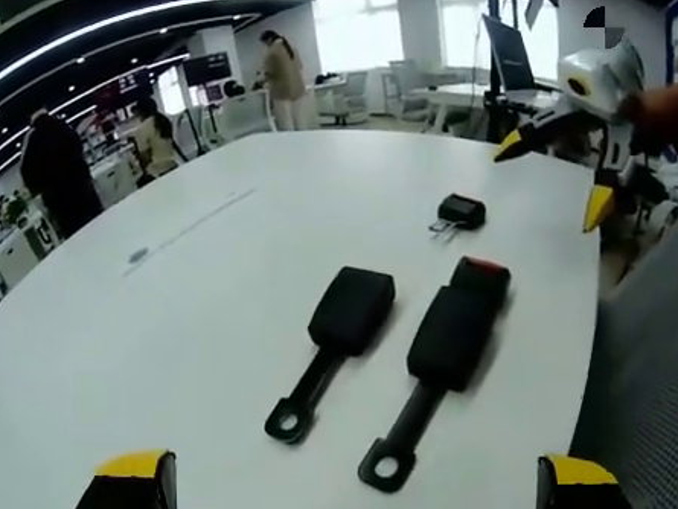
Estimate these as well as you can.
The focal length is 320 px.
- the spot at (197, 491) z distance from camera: 163 millimetres.
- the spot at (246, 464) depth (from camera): 180 millimetres.
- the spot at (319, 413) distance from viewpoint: 207 millimetres.
